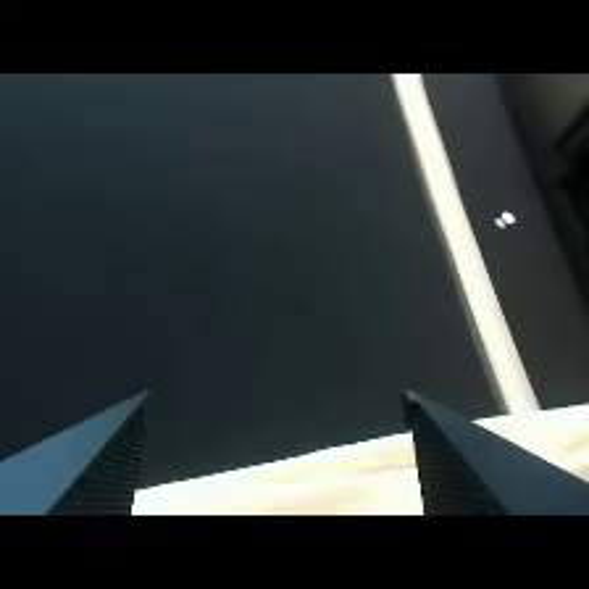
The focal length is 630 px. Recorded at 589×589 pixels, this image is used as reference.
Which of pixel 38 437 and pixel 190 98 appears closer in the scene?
pixel 38 437

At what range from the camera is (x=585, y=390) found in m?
0.52

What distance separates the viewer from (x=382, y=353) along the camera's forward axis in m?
0.48

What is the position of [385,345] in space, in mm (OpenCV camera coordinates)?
(85, 31, 487)

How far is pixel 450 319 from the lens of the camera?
20.27 inches

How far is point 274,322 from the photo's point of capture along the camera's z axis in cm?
46.8

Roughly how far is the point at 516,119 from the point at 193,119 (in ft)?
1.11

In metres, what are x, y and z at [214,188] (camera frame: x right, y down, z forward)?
(-0.048, -0.093, 0.502)

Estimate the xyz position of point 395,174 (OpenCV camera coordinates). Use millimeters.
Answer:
(108, -116, 565)

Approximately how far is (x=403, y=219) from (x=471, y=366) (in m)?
0.14

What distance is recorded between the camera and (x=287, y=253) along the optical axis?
0.50 meters

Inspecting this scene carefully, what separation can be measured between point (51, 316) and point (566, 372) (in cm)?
40.9

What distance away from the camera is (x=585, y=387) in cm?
52.5

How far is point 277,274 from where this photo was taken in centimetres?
48.5

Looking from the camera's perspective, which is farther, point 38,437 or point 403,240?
point 403,240

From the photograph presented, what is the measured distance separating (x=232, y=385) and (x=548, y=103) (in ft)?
1.57

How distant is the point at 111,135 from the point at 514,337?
14.38 inches

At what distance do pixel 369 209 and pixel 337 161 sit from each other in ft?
0.17

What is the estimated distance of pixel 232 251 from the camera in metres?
0.48

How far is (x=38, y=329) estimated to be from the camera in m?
0.41
